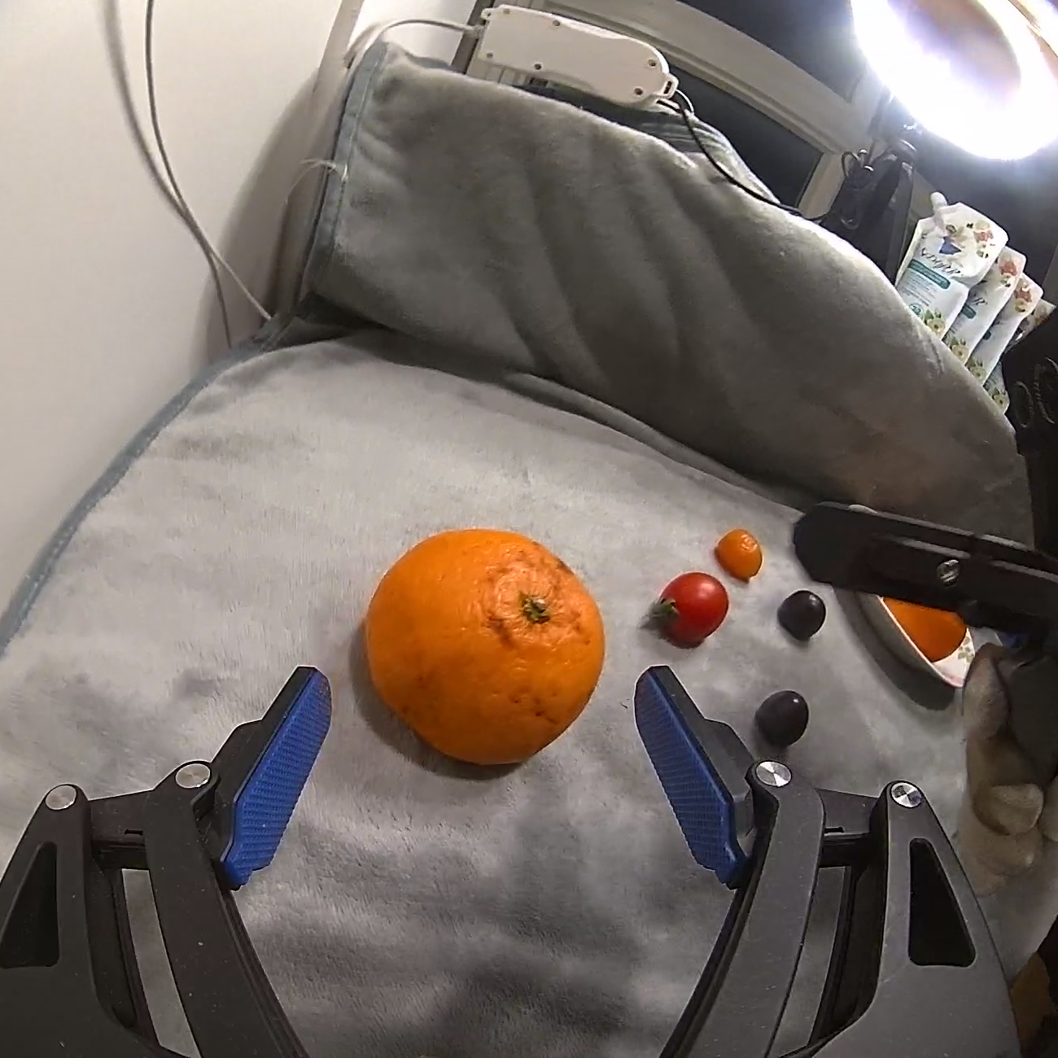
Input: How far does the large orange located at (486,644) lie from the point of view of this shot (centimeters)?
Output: about 12.5 centimetres
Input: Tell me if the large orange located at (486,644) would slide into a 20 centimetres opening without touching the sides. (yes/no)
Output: yes
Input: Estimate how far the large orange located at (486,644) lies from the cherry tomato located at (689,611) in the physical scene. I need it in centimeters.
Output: about 11.7 centimetres
